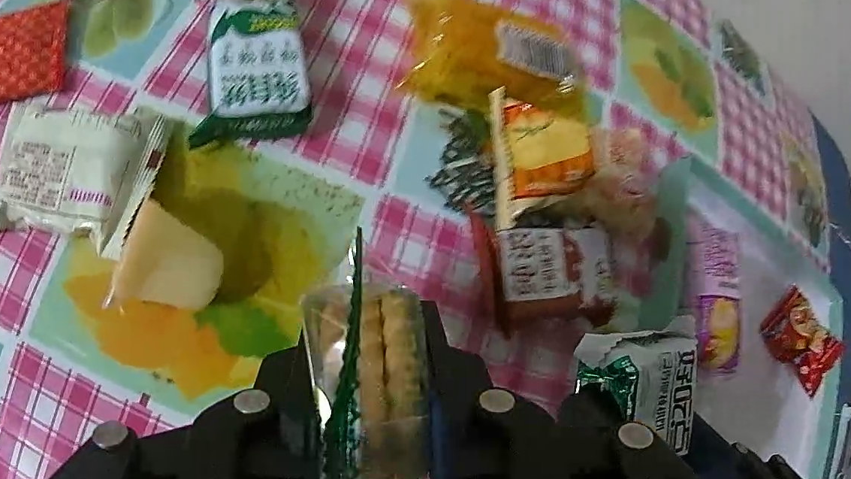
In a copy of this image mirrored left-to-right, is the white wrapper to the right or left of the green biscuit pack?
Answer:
right
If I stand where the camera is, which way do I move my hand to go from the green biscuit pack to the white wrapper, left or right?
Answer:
left
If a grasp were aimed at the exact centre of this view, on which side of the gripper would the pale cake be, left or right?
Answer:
left
